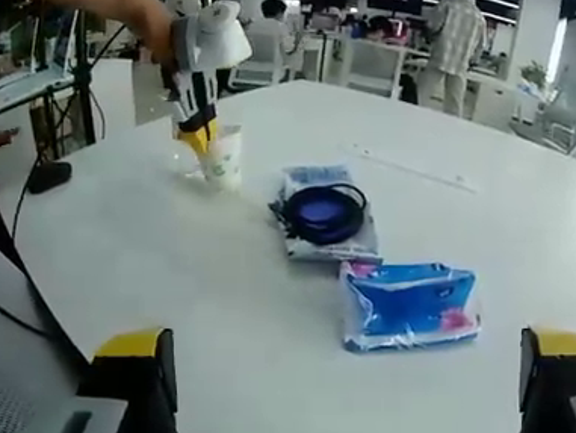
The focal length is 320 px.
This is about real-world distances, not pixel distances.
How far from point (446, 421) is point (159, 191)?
1.525ft

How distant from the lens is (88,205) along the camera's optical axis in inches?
16.63

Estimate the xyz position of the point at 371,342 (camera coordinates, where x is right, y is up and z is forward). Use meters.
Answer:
(0.070, -0.114, 0.261)

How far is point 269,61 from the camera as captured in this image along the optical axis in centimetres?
265.4

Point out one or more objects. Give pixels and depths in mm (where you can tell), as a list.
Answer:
- cup (221, 158): 443 mm
- blue pack (410, 302): 272 mm
- cable (325, 211)

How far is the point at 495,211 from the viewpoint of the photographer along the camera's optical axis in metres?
0.464

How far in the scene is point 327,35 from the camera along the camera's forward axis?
3264mm

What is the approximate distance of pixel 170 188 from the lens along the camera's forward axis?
47.6 cm

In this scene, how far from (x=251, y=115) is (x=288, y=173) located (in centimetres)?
36.1

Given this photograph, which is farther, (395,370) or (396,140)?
(396,140)

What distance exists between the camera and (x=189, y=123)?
14.60 inches

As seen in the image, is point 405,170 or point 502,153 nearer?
point 405,170

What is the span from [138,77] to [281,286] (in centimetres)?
566.0

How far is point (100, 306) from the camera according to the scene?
280 mm

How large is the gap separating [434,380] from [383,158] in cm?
47.0

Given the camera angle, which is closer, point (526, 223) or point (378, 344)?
point (378, 344)

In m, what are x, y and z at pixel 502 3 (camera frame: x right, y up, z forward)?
(3.746, 3.908, 3.853)

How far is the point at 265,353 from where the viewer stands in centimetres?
25.9
